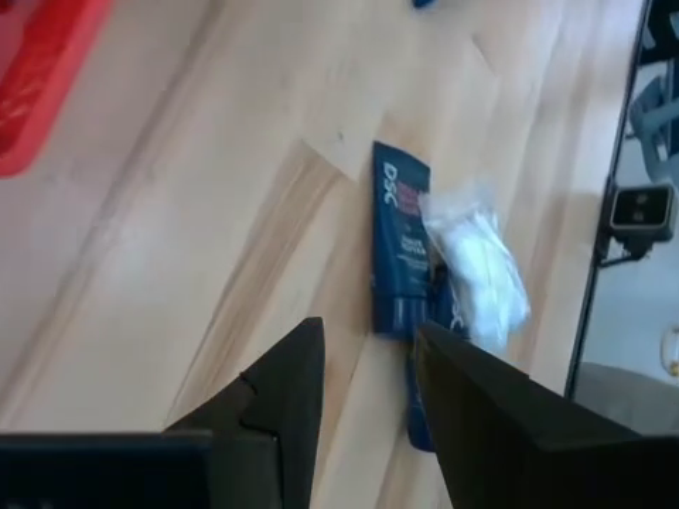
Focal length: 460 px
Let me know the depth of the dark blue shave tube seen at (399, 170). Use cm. 25.0 centimetres
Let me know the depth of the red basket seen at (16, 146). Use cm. 10.6 centimetres
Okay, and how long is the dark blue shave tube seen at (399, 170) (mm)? 104 millimetres
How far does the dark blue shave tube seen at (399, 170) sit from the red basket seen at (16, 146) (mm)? 184 millimetres
